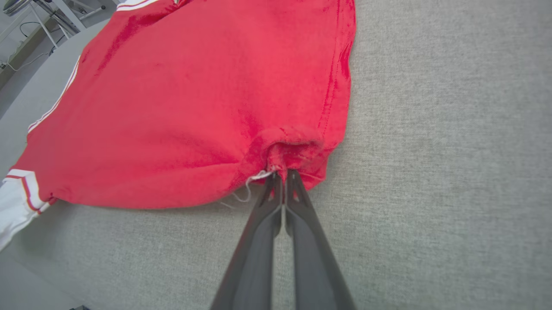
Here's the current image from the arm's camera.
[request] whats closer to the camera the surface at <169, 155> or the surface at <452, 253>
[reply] surface at <452, 253>
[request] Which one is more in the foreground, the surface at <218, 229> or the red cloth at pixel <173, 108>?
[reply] surface at <218, 229>
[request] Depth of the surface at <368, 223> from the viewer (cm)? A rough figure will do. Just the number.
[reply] 13
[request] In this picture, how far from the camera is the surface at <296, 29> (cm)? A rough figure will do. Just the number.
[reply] 19
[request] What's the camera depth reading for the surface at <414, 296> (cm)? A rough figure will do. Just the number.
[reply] 11
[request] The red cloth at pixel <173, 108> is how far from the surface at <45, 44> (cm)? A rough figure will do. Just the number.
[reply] 273
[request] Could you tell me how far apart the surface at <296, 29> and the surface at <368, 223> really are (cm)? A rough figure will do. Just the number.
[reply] 17
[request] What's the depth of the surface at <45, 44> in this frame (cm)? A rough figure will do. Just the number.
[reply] 180
